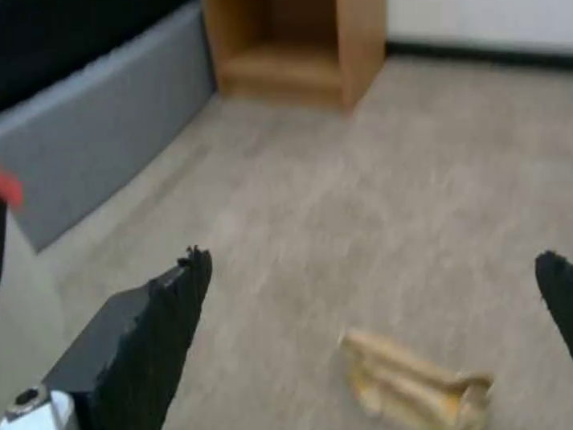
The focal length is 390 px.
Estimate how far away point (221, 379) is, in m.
0.546
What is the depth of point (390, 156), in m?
0.864
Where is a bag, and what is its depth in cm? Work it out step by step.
Pixel: (421, 389)
Edges: (346, 369), (486, 419)
Span in the image = √((486 - 346)² + (419 - 369)²) = 149 px
Real span ≈ 17.6 cm
Depth = focal length × real span / span in the image = 390 × 17.6 / 149 = 46.1 cm
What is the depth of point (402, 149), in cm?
87.9
